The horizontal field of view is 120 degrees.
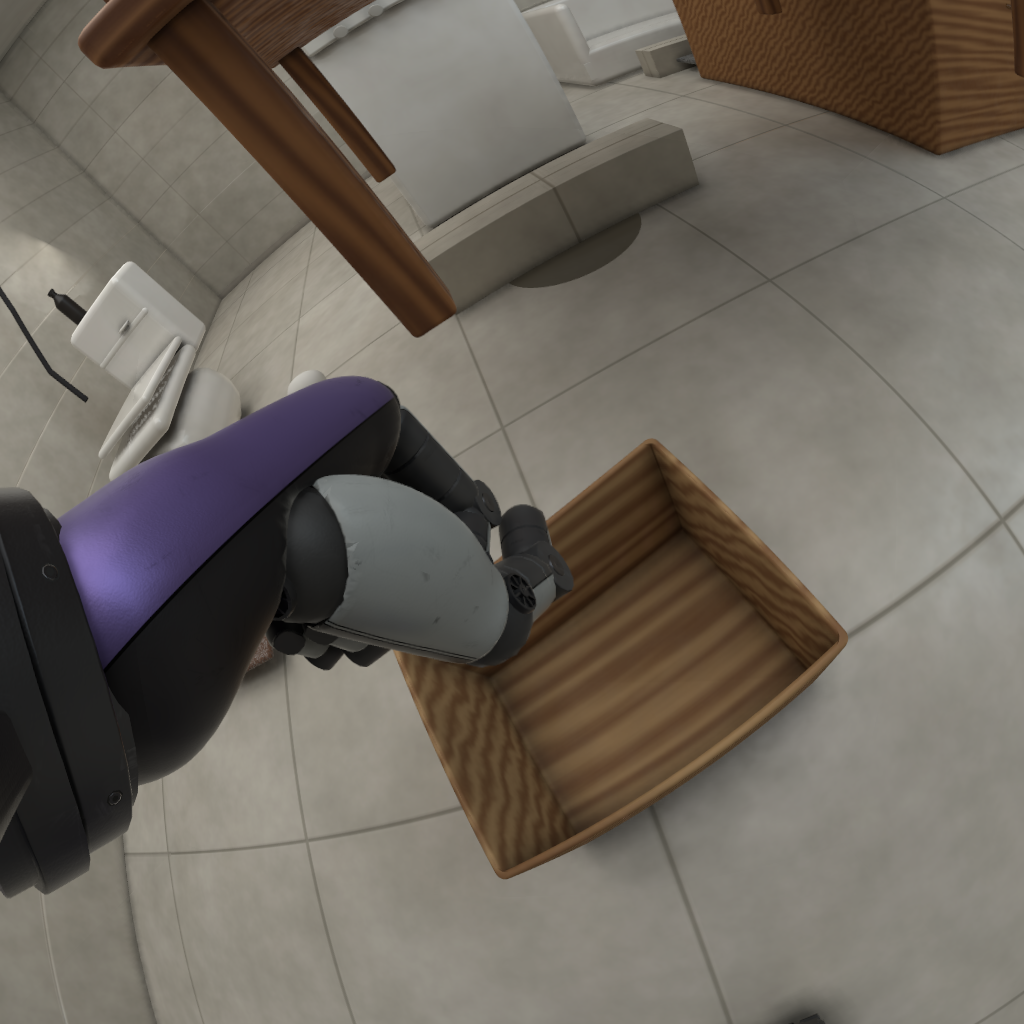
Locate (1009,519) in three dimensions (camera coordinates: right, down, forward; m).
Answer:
(0.669, 0.010, 0.414)

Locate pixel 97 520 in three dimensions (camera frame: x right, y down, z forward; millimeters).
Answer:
(-83, 2, 73)

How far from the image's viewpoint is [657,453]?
1.589 ft

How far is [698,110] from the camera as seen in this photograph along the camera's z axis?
1239 mm

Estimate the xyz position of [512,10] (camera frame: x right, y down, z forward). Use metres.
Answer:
(0.002, -1.569, 0.955)

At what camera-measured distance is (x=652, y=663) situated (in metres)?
0.58

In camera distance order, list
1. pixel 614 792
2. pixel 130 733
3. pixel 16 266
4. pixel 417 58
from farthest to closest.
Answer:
pixel 16 266, pixel 417 58, pixel 614 792, pixel 130 733

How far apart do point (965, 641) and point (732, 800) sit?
350 mm

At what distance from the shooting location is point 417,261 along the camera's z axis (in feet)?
1.34

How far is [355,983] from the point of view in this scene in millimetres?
509

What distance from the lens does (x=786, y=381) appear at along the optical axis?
0.67m

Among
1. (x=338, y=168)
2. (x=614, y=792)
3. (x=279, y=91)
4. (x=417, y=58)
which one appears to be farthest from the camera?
(x=417, y=58)

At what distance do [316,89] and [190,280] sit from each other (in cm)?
269.3

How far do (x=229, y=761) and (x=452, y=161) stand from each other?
6.064ft

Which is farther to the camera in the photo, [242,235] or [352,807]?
[242,235]

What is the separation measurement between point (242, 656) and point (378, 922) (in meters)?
0.78

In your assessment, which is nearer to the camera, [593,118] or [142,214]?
[593,118]

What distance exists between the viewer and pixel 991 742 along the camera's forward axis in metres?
0.33

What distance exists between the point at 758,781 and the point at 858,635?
212mm

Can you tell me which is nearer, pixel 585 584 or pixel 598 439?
pixel 585 584

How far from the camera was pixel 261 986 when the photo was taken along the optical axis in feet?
1.81

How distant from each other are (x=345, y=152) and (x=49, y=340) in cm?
209.5

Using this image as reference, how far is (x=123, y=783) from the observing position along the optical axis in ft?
0.20
